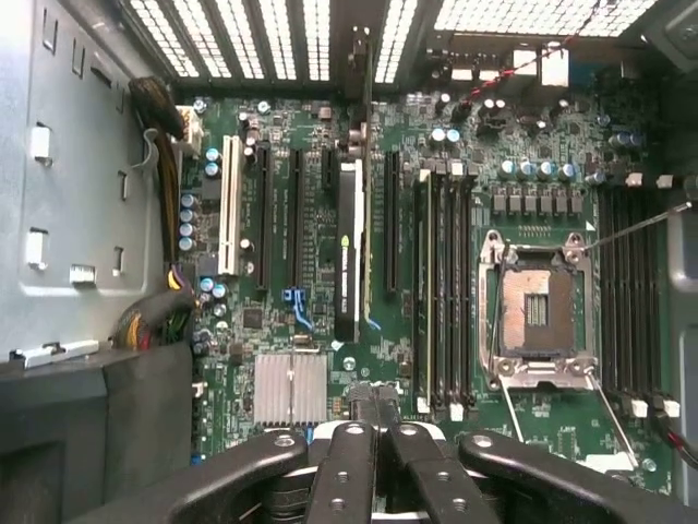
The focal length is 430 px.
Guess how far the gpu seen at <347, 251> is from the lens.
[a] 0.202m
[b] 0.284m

[a] 0.202m

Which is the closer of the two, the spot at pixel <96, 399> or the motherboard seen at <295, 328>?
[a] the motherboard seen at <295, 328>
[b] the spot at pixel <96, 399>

[b] the spot at pixel <96, 399>

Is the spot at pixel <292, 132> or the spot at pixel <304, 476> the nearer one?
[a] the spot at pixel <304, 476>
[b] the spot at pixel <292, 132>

[a] the spot at pixel <304, 476>

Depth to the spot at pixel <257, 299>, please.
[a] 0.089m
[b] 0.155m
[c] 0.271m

[c] 0.271m

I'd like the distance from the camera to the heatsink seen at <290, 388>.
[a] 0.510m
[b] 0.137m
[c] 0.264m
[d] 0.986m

[c] 0.264m

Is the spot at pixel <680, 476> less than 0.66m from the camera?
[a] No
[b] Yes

[b] Yes

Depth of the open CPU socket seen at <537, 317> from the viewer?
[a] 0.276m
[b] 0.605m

[a] 0.276m

